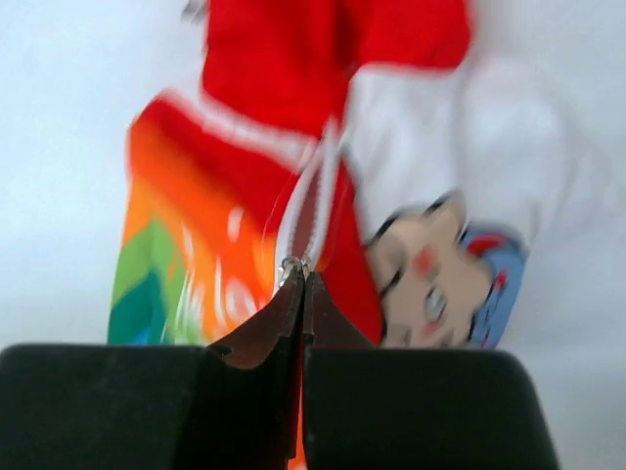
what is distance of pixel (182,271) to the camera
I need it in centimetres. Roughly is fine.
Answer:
28 cm
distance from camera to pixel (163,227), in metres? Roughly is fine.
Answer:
0.29 m
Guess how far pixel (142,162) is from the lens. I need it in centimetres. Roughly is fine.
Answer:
28 cm
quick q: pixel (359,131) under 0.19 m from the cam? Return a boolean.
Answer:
False
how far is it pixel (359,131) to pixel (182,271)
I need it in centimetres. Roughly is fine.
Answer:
16 cm
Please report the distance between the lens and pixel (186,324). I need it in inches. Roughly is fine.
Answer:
11 in
